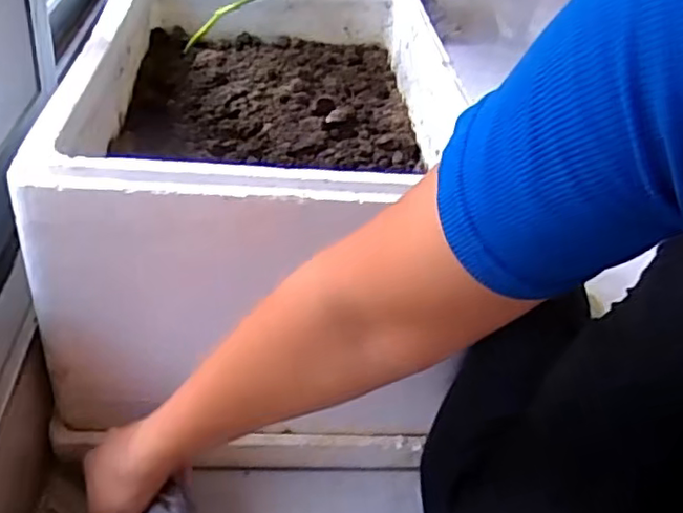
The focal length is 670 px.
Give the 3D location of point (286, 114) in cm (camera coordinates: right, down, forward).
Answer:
(-5.7, -14.7, 68.5)

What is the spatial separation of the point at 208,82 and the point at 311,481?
1.396 ft

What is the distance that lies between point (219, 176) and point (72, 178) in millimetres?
94

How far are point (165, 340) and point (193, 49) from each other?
16.45 inches

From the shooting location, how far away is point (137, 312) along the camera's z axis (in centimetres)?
47.9

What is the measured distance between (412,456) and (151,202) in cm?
34.0

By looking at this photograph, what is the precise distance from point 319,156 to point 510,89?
0.380 metres

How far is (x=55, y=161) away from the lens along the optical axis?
0.427 meters

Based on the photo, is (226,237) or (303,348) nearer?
(303,348)

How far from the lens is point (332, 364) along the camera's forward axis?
0.359m

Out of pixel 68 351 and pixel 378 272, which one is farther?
pixel 68 351

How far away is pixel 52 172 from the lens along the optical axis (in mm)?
421

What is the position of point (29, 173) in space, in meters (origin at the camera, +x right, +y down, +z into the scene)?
(-0.200, -0.053, 0.420)

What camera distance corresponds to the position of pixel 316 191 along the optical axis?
449 mm

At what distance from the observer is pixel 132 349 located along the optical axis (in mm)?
498

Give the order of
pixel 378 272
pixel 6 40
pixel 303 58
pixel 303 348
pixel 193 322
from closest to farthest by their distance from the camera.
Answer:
pixel 378 272 < pixel 303 348 < pixel 193 322 < pixel 6 40 < pixel 303 58

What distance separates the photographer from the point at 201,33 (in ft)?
2.570

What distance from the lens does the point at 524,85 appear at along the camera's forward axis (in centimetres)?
26.2

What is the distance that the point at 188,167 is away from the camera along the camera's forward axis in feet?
1.444

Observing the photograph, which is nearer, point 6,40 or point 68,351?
point 68,351

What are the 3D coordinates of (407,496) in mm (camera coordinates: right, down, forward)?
(58, 212, 612)

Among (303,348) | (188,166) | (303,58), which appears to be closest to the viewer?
(303,348)

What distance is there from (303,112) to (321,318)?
0.393 meters
